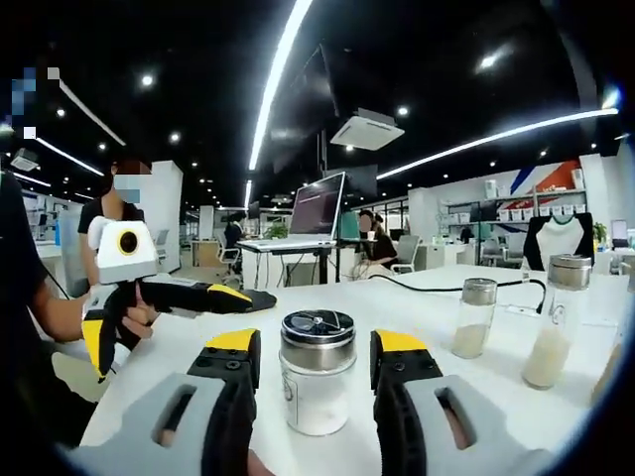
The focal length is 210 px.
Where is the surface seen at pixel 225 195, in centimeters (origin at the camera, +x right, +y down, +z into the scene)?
(-266.4, -124.1, 574.3)

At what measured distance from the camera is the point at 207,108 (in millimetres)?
2608

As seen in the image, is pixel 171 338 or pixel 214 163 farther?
pixel 214 163

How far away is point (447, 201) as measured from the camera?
4.665 metres

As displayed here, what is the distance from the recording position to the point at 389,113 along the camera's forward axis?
2890mm

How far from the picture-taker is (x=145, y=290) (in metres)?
0.168

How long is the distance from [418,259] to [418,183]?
9.557 ft

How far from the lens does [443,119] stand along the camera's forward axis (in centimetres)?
271.7

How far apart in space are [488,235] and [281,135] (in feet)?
11.667

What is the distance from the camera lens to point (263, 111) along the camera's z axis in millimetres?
2311

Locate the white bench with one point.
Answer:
[496,391]

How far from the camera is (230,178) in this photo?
18.772 ft

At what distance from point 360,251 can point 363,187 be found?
30.13 inches

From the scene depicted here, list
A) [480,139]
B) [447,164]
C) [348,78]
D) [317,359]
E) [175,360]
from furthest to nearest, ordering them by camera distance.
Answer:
1. [447,164]
2. [480,139]
3. [348,78]
4. [175,360]
5. [317,359]

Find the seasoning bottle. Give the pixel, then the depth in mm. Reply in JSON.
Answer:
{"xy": [317, 371], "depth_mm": 93}

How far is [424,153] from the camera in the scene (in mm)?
4022

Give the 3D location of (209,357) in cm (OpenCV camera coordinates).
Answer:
(-4.4, 5.0, 6.9)

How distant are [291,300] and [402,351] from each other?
37.6 cm

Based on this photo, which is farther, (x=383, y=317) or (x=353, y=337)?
(x=383, y=317)
